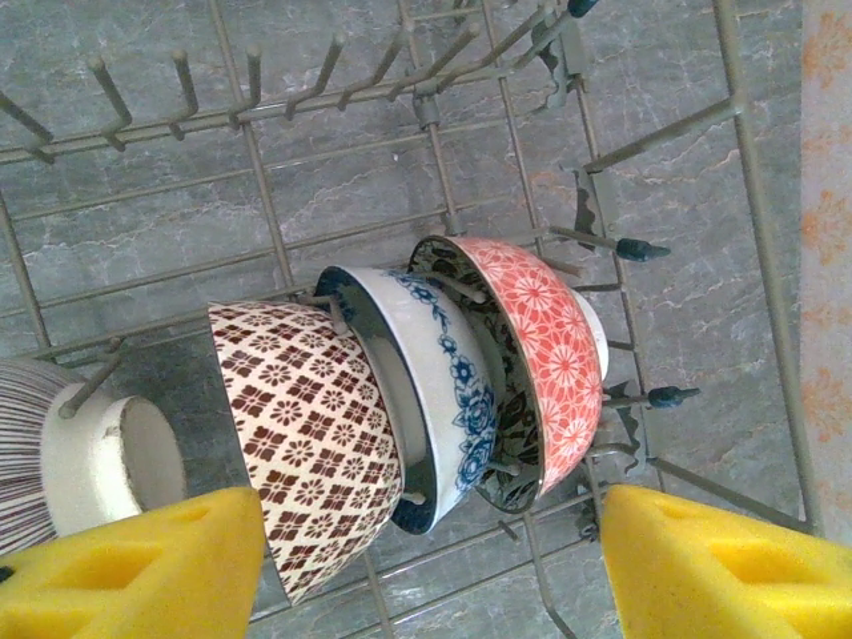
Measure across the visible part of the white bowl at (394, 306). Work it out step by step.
Real span ≈ 9.0 cm
Opposite edges: (382, 270), (459, 499)
Span in pixels = √((459 − 382)² + (499 − 270)²) = 242 px
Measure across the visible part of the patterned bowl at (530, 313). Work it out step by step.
Real span ≈ 9.3 cm
Opposite edges: (481, 238), (558, 482)
Span in pixels = √((558 − 481)² + (482 − 238)²) = 256 px
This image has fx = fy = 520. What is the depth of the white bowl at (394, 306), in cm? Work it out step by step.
Distance from the camera = focal length × real span / span in pixels = 520 × 9.0 / 242 = 19.3 cm
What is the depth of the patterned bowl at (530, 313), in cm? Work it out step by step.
Distance from the camera = focal length × real span / span in pixels = 520 × 9.3 / 256 = 18.9 cm
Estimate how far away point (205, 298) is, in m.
0.28
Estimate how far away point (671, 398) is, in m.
0.21
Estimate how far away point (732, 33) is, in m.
0.16
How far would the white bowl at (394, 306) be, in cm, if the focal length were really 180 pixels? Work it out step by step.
Distance from the camera = focal length × real span / span in pixels = 180 × 9.0 / 242 = 6.7 cm
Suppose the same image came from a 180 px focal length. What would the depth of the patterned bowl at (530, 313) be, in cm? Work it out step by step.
Distance from the camera = focal length × real span / span in pixels = 180 × 9.3 / 256 = 6.5 cm
